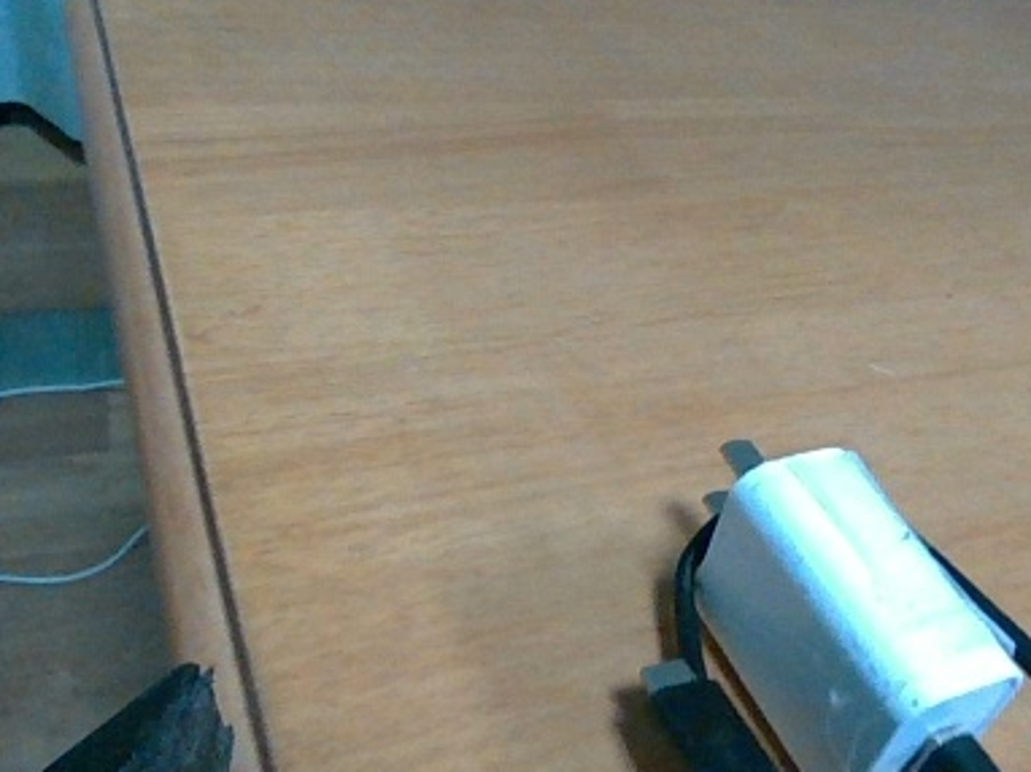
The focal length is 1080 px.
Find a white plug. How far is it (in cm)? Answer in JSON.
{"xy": [854, 641], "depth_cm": 15.7}
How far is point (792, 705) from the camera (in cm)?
17.1
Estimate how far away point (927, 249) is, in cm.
32.4
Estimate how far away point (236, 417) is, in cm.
22.3
